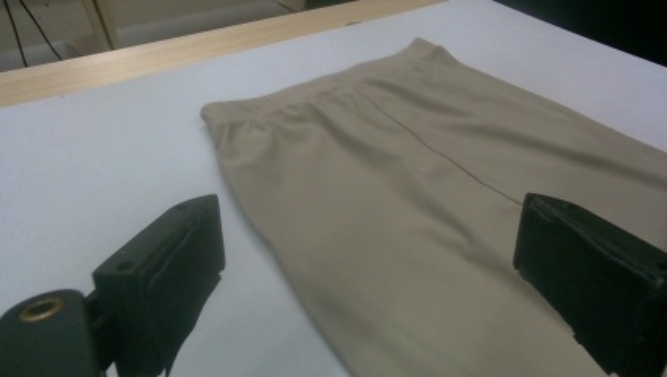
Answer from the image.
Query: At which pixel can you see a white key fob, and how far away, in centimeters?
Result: No white key fob in view
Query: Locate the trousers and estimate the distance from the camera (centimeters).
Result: (409, 206), 22.5 centimetres
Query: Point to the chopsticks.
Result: Not visible
